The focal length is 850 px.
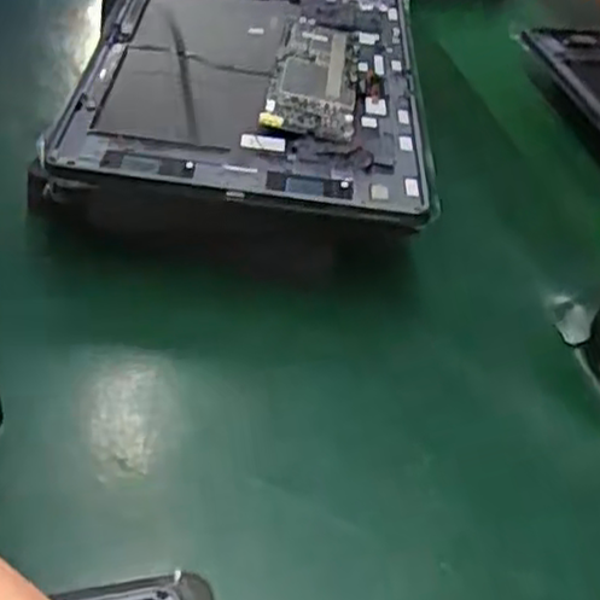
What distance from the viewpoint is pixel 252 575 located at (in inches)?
11.59

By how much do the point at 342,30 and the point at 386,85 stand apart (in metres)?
0.062

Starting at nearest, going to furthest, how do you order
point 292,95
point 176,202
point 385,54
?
point 176,202 < point 292,95 < point 385,54

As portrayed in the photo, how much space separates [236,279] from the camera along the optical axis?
1.246 feet

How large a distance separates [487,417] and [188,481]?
123mm

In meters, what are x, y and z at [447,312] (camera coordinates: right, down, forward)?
(0.066, 0.005, 0.391)

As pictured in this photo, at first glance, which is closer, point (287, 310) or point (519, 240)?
point (287, 310)

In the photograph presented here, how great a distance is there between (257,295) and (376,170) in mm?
78

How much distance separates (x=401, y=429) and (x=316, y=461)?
0.121ft

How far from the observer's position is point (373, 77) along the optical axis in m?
0.448

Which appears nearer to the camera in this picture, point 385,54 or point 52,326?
point 52,326

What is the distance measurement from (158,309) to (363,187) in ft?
0.343

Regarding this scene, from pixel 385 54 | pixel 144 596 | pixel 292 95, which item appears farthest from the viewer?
pixel 385 54

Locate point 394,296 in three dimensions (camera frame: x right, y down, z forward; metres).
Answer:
(0.041, -0.002, 0.384)

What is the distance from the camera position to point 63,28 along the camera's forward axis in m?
0.551

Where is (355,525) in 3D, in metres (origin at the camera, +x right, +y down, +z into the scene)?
(0.019, 0.079, 0.312)

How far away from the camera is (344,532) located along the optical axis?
310mm

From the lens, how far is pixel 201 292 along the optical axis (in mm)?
375

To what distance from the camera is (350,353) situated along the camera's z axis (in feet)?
1.184

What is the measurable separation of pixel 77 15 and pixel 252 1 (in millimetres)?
150

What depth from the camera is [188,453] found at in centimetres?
32.8

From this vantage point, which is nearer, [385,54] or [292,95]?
[292,95]

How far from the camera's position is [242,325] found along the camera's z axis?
0.366 meters
